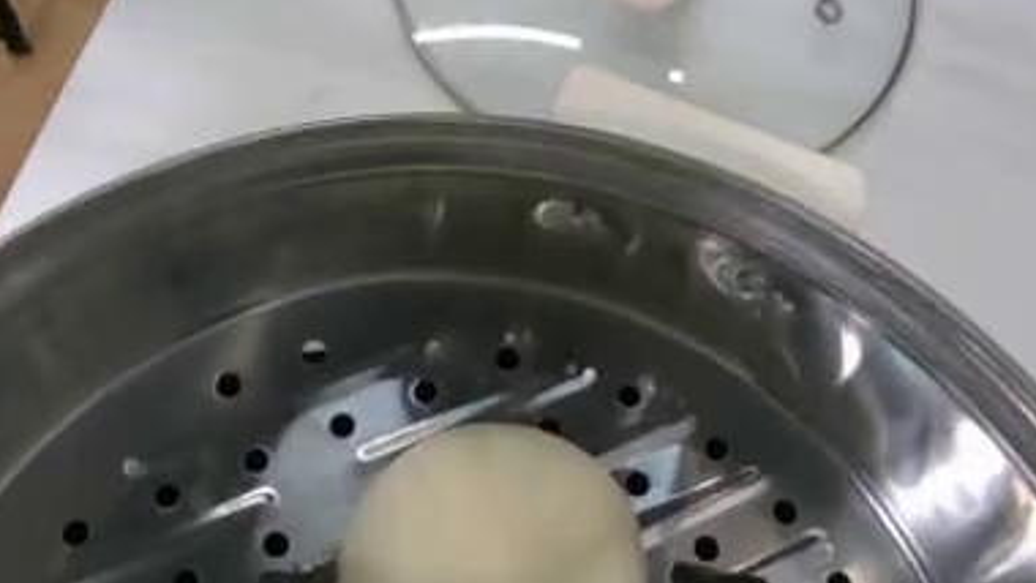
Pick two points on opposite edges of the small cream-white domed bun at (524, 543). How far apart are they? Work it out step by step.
Actual size ≈ 7.0 cm
Opposite edges: (342, 543), (642, 543)
Size in the image = 642 − 342 = 300 px
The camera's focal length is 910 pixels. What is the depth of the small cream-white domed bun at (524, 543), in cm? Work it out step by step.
Depth = focal length × actual size / size in the image = 910 × 7.0 / 300 = 21.2 cm
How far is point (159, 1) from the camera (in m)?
0.455
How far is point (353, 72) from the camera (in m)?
0.446
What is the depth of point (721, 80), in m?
0.450
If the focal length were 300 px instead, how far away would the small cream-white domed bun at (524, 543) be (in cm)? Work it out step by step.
Depth = focal length × actual size / size in the image = 300 × 7.0 / 300 = 7.0 cm
